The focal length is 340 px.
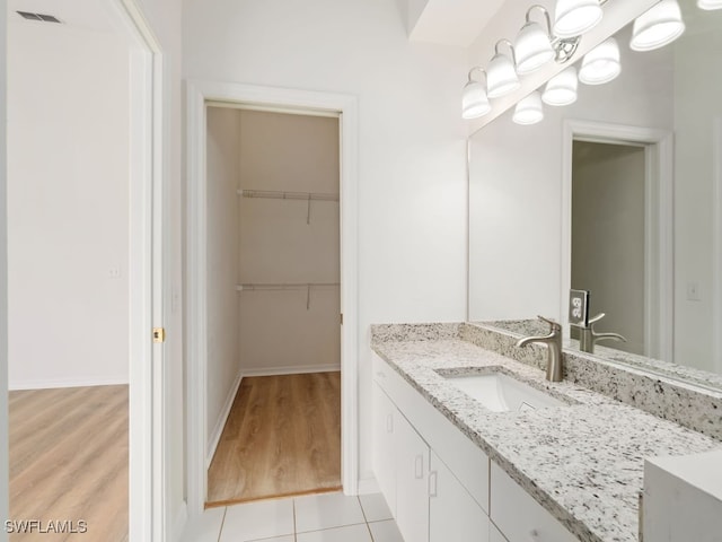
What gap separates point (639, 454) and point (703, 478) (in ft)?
1.47

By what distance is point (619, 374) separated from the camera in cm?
102

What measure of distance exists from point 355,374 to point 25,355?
3.43m

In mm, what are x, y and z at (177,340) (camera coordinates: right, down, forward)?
(-835, 316, 1537)

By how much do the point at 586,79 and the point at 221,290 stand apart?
96.4 inches

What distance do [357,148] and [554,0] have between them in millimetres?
1000

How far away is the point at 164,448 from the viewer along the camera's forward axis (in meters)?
1.34

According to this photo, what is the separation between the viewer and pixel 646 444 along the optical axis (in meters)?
0.77

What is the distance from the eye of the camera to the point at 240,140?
11.9 ft

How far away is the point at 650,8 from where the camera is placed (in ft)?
3.25

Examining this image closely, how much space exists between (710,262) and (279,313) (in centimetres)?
354

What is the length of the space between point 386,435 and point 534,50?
1.71 metres

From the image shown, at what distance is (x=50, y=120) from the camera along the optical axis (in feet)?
10.3

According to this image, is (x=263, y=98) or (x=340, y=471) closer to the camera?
(x=263, y=98)

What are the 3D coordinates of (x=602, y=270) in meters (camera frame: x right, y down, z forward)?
(0.85, 0.00, 1.19)

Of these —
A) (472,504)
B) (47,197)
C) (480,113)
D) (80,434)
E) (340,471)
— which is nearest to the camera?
(472,504)

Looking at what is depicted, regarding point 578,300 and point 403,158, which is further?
point 403,158

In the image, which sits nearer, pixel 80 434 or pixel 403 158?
pixel 403 158

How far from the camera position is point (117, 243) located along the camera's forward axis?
3318mm

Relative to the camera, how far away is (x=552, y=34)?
1.27 meters

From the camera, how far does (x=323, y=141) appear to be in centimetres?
391

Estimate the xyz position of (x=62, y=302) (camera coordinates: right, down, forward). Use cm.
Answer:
(-288, 30, 325)

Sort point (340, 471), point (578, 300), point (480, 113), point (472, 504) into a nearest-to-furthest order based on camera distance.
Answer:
point (472, 504) → point (578, 300) → point (480, 113) → point (340, 471)
